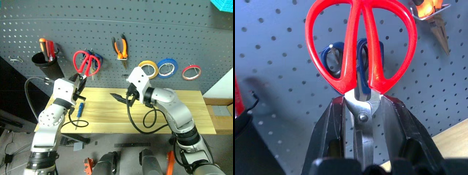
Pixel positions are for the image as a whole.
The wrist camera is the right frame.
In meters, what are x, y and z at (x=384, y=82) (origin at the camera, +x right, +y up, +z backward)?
(0.023, 0.004, -0.100)

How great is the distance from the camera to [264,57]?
199 mm

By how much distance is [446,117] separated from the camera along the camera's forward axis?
1.043 feet

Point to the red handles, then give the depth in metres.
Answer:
(351, 44), 0.097 metres

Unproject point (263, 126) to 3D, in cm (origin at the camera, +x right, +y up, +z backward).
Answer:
(-14.5, -6.3, -23.4)

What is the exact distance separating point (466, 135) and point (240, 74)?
43.2cm

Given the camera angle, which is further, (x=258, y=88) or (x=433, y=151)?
(x=258, y=88)

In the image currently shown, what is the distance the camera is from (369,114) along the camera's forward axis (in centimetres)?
10.0

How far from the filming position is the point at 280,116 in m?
0.234

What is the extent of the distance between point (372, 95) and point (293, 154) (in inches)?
9.47

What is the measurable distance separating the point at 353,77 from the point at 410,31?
0.180 ft

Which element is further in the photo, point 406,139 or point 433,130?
point 433,130

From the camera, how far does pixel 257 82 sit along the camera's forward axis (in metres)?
0.208

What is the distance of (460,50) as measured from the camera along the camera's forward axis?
25.9 cm

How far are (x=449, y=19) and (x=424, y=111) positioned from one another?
173 mm

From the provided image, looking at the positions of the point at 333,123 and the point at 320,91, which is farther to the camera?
the point at 320,91

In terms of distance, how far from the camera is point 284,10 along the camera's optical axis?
185 mm

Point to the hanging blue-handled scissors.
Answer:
(362, 61)

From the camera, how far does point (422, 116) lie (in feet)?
0.979
